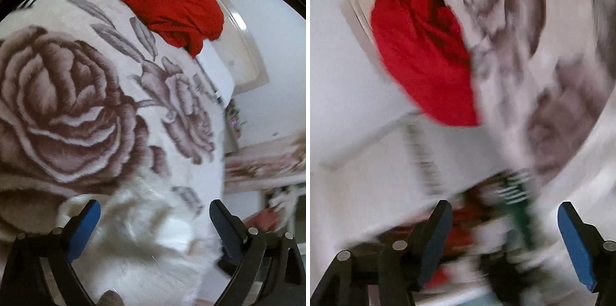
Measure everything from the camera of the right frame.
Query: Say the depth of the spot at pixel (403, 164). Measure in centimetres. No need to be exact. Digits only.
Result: 182
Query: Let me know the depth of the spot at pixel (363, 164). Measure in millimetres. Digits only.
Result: 1917
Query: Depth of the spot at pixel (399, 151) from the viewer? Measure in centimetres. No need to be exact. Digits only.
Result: 187
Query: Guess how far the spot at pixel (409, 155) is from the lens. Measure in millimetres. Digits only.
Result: 1831
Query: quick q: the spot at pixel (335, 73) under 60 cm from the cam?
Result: No
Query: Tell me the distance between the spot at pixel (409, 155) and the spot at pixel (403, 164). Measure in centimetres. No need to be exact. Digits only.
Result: 9
